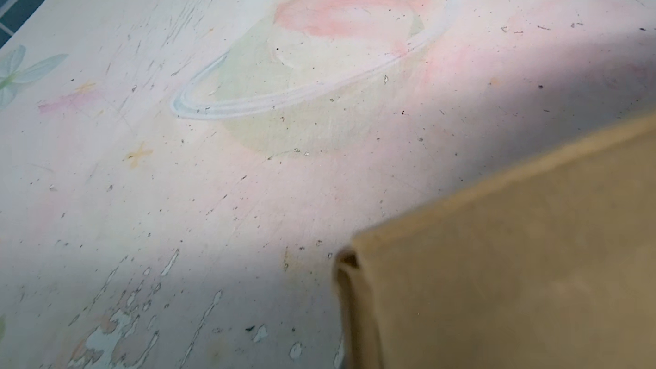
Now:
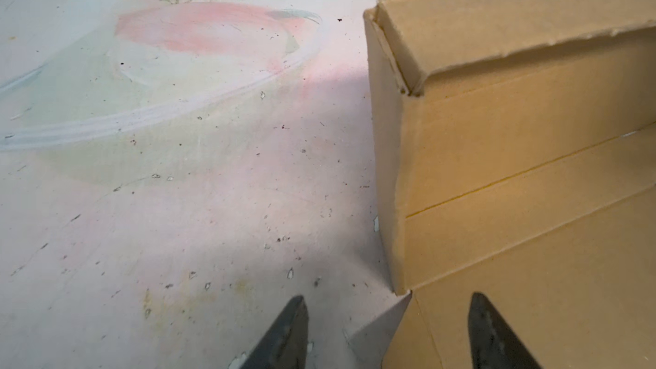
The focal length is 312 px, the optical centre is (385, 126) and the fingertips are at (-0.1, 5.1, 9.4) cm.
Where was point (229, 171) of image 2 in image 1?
[352, 153]
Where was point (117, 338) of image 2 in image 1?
[265, 281]
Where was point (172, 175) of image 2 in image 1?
[308, 151]
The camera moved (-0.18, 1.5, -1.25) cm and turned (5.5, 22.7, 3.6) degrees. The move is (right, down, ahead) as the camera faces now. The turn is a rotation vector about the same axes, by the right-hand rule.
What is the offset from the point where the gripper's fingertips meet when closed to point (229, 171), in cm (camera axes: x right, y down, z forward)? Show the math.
Same point in image 1: (352, 153)
Lens distortion: small
Corrected for the turn = (352, 153) rotated by (-5.5, -22.7, -3.6) degrees = (216, 196)
Parallax in y = 196 - 171 = 25 px
Pixels from centre = 196 - 126 = 70 px
Depth = (focal length * move down - pixels from centre * move ahead) / parallax = (312 * 1.5 - 70 * (-1.25)) / 25 = (468 - (-87.5)) / 25 = 555.5 / 25 = 22.2 cm
Right of the camera ~ -11.1 cm
Down from the camera ~ 2.9 cm
From the fingertips = (right, down, depth) - fingertips = (-11.1, 2.9, 22.2) - (-0.1, 5.1, 9.4) = (-11.0, -2.2, 12.8) cm
If I closed now, would that point be between the fingertips? no
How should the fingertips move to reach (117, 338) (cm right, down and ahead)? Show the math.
Same point in image 1: (265, 281)
Lens distortion: small
Corrected for the turn = (265, 281) rotated by (-5.5, -22.7, -3.6) degrees = (87, 390)
Parallax in y = 390 - 338 = 52 px
Pixels from centre = 390 - 126 = 264 px
Depth = (focal length * move down - pixels from centre * move ahead) / parallax = (312 * 1.5 - 264 * (-1.25)) / 52 = (468 - (-330)) / 52 = 798 / 52 = 15.3 cm
Right of the camera ~ -13.2 cm
Down from the camera ~ 9.7 cm
From the fingertips = (right, down, depth) - fingertips = (-13.2, 9.7, 15.3) - (-0.1, 5.1, 9.4) = (-13.1, 4.6, 5.9) cm
If I closed now, would that point be between the fingertips? no
